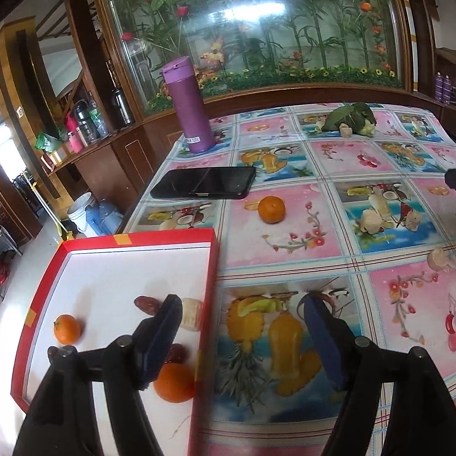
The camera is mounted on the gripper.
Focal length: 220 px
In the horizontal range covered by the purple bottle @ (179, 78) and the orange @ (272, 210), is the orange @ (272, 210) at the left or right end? right
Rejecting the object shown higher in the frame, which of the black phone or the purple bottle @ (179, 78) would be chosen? the black phone
